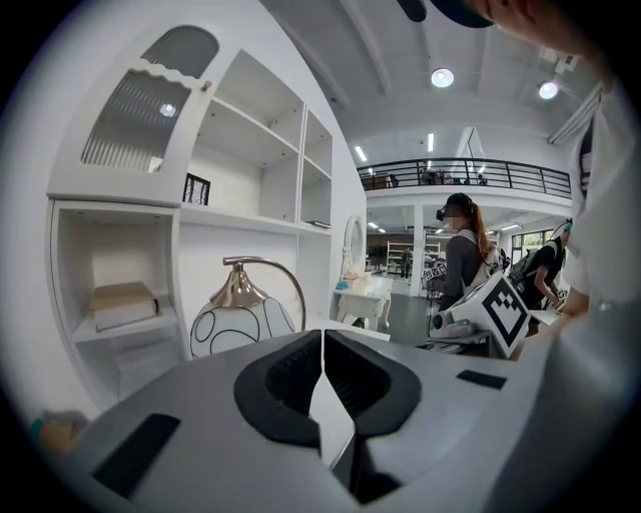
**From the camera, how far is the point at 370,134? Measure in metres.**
4.246

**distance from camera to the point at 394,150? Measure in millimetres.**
4438

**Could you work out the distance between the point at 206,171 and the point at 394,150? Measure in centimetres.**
605.0

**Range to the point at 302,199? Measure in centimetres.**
93.1

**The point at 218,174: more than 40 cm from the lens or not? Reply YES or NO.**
YES

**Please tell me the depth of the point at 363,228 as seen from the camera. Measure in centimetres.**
219.6

